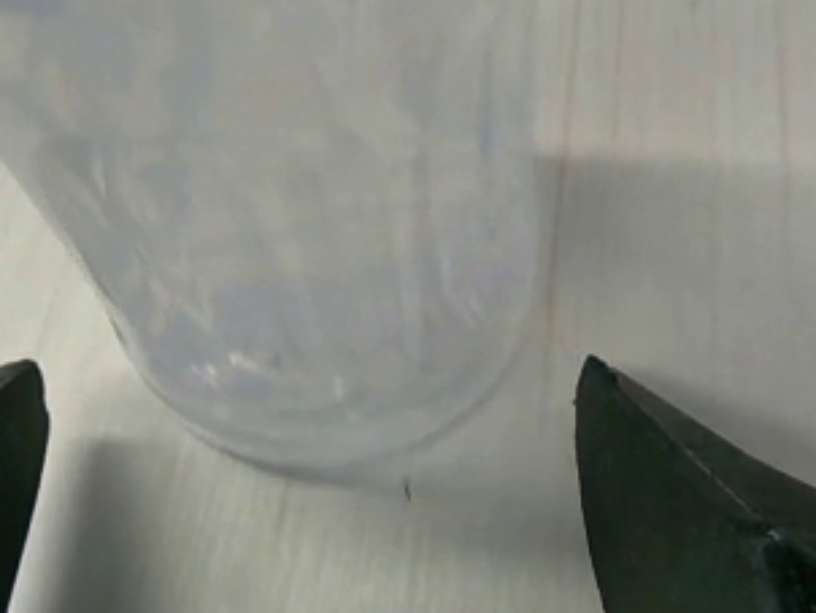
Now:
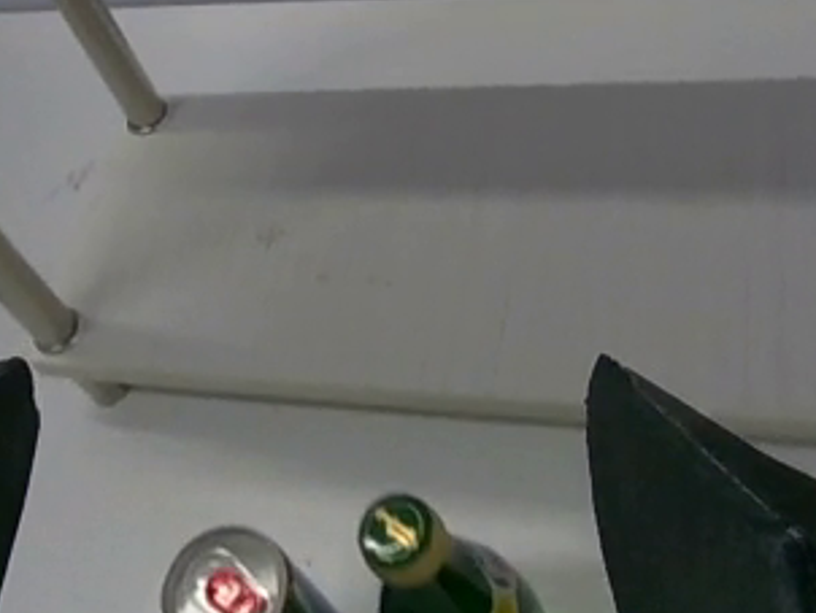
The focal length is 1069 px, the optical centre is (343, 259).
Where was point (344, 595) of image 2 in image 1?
out of view
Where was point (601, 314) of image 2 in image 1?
out of view
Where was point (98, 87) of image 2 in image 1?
out of view
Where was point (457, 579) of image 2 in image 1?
out of view
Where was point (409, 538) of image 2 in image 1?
out of view
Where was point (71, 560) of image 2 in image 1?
out of view
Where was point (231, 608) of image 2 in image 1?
out of view
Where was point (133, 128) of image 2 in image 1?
hidden
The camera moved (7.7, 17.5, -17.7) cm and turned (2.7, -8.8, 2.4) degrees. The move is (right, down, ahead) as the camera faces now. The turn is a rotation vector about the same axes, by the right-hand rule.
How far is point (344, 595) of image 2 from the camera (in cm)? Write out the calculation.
In image 1: out of view, so can't triangulate
Estimated depth ~ 52.9 cm
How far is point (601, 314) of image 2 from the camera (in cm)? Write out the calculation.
In image 1: out of view, so can't triangulate
Estimated depth ~ 50.5 cm
